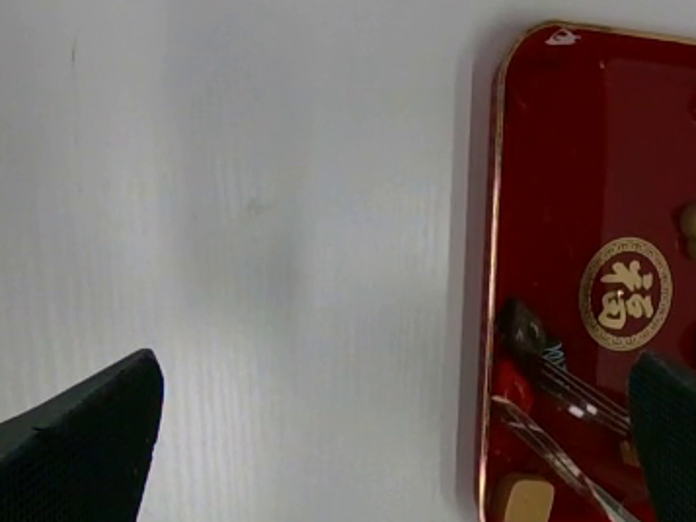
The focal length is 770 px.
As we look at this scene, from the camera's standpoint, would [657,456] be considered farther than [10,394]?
No

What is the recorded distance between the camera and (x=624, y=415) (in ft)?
1.192

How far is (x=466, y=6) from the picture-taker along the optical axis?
0.327 meters

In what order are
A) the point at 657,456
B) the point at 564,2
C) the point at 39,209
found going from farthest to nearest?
the point at 564,2
the point at 39,209
the point at 657,456

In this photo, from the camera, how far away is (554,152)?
13.53 inches

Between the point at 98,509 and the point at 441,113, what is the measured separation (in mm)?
243

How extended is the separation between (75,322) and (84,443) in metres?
0.183

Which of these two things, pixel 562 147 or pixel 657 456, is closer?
pixel 657 456

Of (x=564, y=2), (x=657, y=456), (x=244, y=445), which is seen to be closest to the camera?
(x=657, y=456)

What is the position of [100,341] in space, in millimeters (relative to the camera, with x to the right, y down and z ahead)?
(-92, 30, 292)

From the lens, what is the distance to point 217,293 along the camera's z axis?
304 mm

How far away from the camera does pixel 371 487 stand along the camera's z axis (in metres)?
0.331

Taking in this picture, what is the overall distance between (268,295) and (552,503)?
16.9 cm

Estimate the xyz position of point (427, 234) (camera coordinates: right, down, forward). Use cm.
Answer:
(3.5, -1.1, 33.0)

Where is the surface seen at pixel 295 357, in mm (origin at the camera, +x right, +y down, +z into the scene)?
(-21, 40, 316)

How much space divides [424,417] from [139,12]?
0.200 m

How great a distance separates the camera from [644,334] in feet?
1.204

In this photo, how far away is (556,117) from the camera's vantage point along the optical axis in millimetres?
343

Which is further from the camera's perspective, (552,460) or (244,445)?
(552,460)

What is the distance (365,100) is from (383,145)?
20 mm

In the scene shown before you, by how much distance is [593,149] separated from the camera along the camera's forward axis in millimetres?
350

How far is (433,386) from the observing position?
1.102 ft
